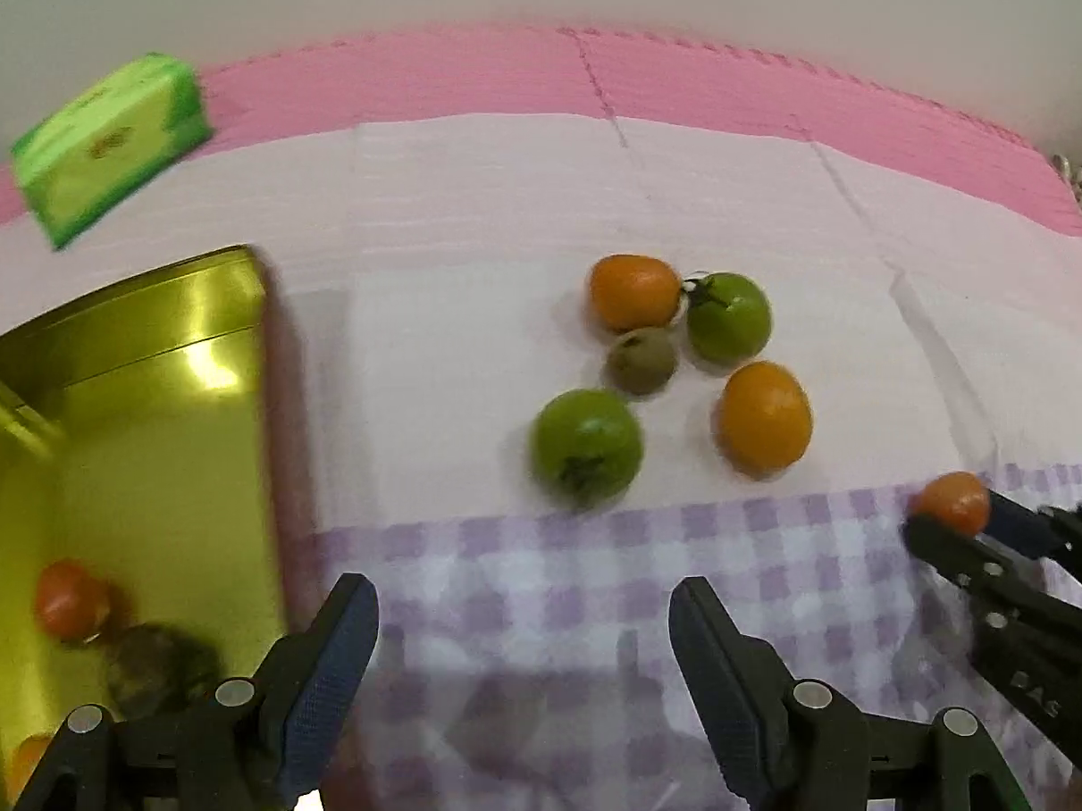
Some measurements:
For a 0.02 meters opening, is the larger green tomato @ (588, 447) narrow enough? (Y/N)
N

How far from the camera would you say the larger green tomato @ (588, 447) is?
about 16 centimeters

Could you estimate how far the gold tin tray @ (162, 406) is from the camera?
about 19 centimeters

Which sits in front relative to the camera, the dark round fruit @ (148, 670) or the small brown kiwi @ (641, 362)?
the dark round fruit

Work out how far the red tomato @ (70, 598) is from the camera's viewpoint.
about 13 centimeters

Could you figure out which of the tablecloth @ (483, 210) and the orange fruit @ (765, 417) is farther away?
the tablecloth

